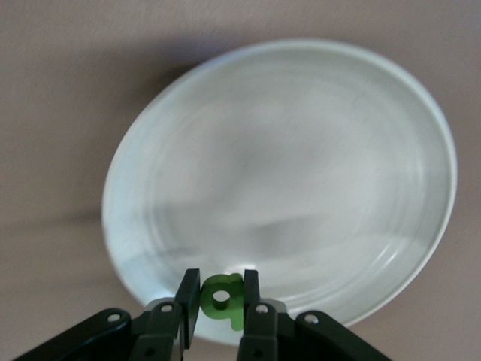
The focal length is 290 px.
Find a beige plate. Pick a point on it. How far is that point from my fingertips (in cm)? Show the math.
Where the fingertips would meet: pixel (223, 287), depth ≈ 16.4 cm
Beige plate: pixel (301, 150), depth ≈ 16.9 cm
Ahead = object depth − fingertip depth = 16.9 − 16.4 = 0.5 cm
Right of the fingertips ≈ 4.5 cm
Down from the fingertips ≈ -7.8 cm
Straight-line distance = √(ahead² + right² + down²) = √(0.5² + 4.5² + (-7.8)²) = 9.0 cm
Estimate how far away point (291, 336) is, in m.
0.108
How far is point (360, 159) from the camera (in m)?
0.174
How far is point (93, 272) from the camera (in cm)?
20.1
